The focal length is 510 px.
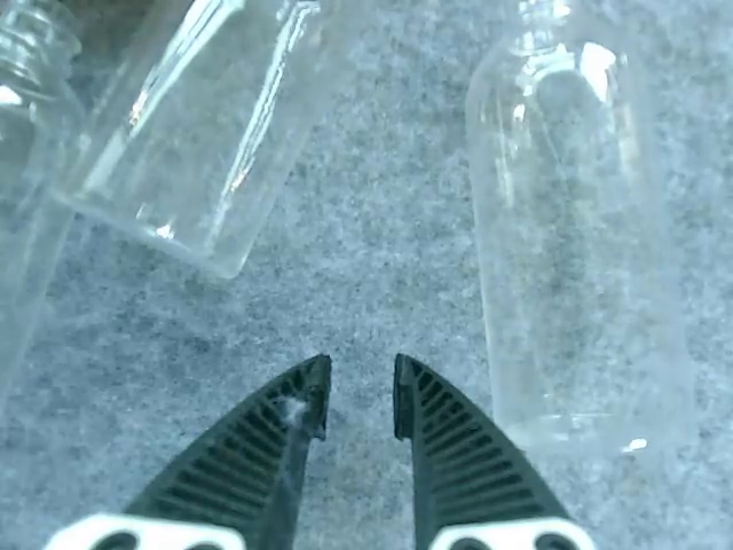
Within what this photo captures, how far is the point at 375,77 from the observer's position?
0.468ft

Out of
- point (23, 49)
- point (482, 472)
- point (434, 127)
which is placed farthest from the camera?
point (434, 127)

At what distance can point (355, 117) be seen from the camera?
14.1 centimetres

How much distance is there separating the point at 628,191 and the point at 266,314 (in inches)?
4.12

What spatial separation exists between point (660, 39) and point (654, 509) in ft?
0.431

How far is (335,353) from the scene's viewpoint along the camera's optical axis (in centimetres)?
13.4

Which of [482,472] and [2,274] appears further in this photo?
[2,274]

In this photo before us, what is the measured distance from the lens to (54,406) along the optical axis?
0.416ft

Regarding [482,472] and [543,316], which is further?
[543,316]

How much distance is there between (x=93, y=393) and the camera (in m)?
0.128

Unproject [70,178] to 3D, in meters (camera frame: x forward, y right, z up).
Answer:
(0.133, -0.080, 0.025)

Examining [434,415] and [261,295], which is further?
[261,295]

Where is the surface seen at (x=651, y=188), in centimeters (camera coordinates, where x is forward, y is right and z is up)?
(14.5, 7.6, 2.4)

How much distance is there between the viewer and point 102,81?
137 mm

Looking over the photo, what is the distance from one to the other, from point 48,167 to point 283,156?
0.196 ft

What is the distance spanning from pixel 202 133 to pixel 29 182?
0.148 feet

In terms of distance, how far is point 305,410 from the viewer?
10.2cm

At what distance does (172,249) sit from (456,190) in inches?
3.01

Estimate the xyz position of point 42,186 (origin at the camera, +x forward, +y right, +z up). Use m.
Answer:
(0.133, -0.086, 0.023)

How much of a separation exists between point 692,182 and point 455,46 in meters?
0.077

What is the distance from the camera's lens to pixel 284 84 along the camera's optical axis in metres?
0.141

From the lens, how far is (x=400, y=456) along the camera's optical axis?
0.132 meters

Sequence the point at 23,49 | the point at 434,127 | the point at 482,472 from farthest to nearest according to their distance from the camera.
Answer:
the point at 434,127, the point at 23,49, the point at 482,472
